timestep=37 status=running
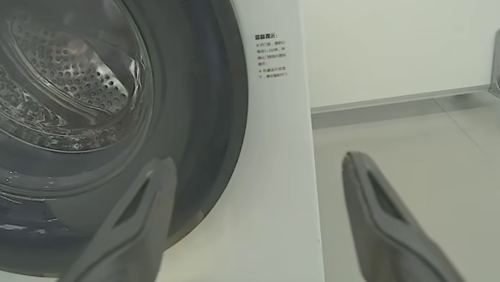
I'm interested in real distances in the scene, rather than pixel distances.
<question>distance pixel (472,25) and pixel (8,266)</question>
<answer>1108 mm</answer>
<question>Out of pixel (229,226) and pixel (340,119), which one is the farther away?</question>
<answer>pixel (340,119)</answer>
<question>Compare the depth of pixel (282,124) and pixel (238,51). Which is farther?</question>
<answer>pixel (282,124)</answer>
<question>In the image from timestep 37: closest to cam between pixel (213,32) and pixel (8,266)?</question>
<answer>pixel (213,32)</answer>
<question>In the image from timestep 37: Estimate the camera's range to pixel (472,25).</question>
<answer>1062 mm</answer>
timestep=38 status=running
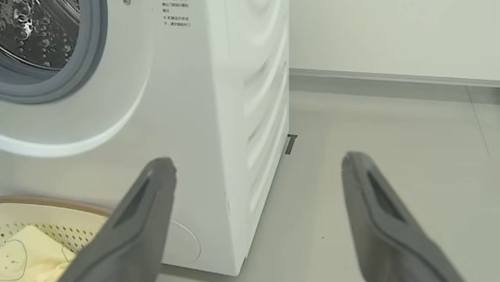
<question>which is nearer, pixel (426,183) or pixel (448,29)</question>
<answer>pixel (426,183)</answer>
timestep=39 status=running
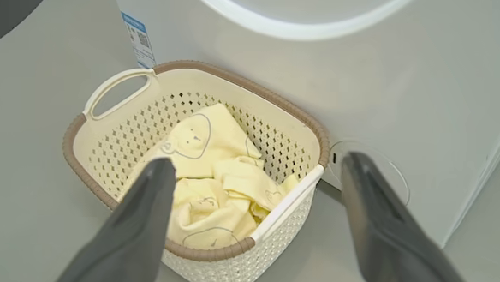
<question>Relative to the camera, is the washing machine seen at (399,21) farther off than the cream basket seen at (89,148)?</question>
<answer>no</answer>
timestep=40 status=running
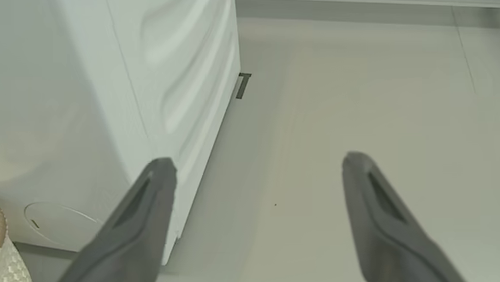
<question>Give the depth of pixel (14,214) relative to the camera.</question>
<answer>505 mm</answer>
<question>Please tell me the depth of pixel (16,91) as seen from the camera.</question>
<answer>346 mm</answer>
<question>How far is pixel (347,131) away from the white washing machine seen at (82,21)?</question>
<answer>503 mm</answer>
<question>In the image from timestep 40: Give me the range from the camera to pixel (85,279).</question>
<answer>77 mm</answer>
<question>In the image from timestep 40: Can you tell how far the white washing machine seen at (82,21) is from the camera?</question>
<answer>298 mm</answer>
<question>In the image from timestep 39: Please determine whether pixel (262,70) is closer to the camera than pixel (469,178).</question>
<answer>no</answer>
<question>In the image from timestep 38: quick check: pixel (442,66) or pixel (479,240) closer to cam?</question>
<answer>pixel (479,240)</answer>
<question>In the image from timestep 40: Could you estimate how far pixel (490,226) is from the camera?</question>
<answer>564 mm</answer>
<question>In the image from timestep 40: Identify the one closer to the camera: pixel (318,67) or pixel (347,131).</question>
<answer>pixel (347,131)</answer>
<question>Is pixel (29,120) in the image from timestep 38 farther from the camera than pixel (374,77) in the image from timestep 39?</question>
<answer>yes</answer>
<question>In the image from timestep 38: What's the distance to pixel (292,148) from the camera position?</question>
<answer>968 mm</answer>
